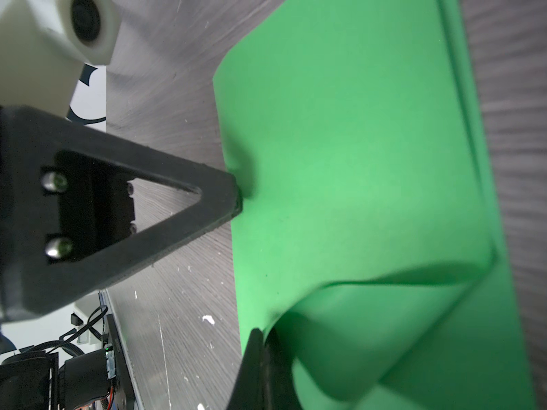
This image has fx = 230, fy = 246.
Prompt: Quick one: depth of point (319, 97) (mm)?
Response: 71 mm.

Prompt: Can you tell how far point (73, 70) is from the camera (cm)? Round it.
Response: 11 cm.

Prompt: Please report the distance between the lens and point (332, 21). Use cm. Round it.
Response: 7 cm.

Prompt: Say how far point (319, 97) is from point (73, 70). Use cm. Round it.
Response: 12 cm.

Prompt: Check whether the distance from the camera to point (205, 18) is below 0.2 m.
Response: Yes.

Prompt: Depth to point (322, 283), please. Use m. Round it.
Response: 0.07 m.

